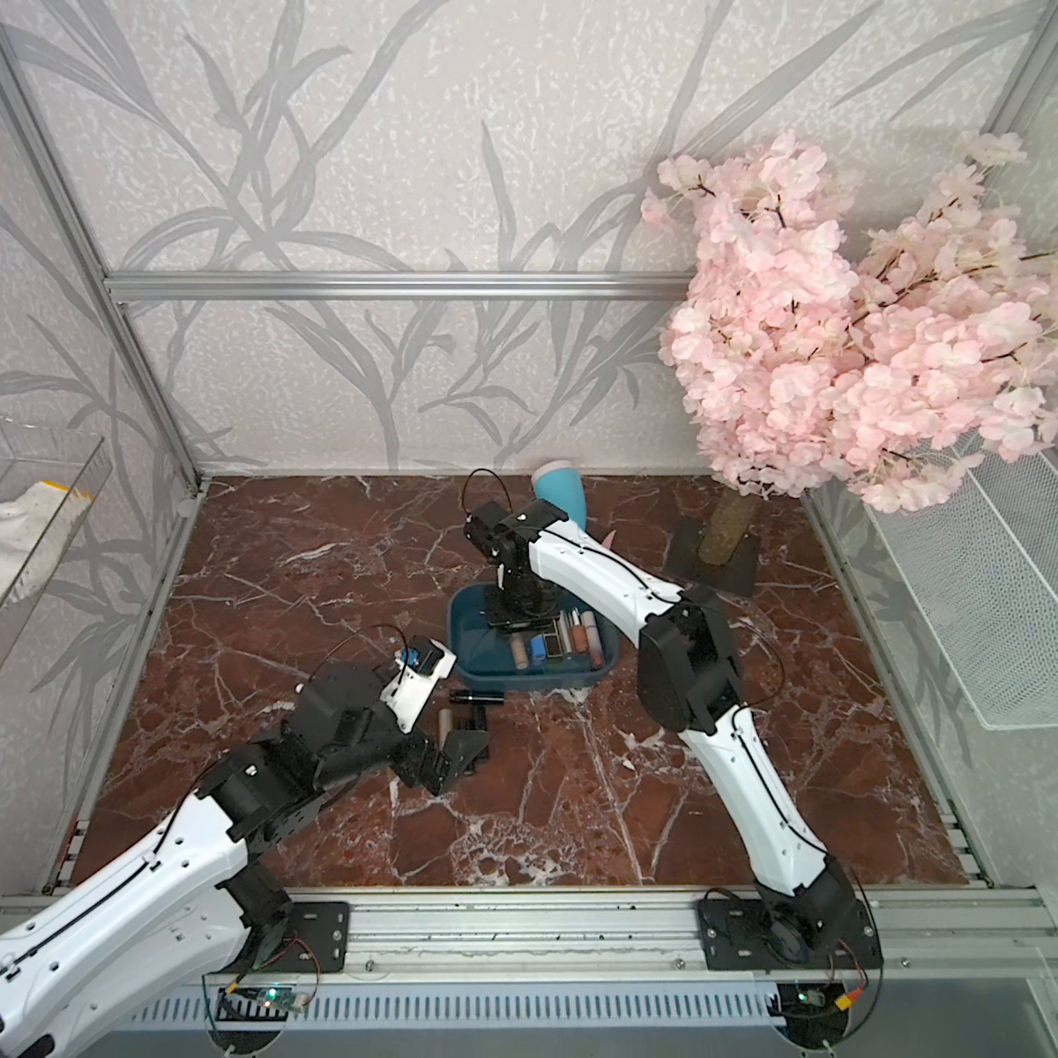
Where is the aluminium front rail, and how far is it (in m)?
(556, 939), 0.762 m
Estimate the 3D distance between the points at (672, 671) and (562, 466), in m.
0.592
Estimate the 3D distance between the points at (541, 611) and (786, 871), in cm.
40.6
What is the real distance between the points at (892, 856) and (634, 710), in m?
0.358
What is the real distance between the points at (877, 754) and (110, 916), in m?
0.924
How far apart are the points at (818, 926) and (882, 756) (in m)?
0.341
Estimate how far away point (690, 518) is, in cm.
117.3
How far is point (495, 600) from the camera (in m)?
0.918
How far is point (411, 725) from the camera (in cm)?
65.5
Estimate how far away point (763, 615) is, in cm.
103.7
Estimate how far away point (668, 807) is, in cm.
85.0
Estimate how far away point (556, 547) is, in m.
0.724
